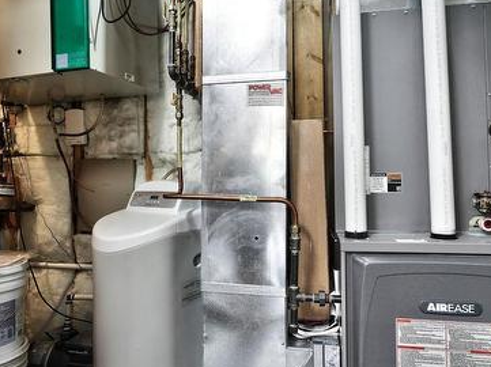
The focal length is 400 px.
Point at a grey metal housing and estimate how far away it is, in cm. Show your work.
Location: (407, 112)
Opposite edges: (396, 229), (469, 6)
Size in pixels = √((469 − 396)² + (229 − 6)²) = 235 px
Physical size ≈ 56.5 cm
Depth = focal length × physical size ÷ size in pixels = 400 × 56.5 ÷ 235 = 96.2 cm
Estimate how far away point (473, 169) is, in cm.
94.6
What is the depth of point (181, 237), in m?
1.18
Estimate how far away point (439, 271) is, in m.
0.81
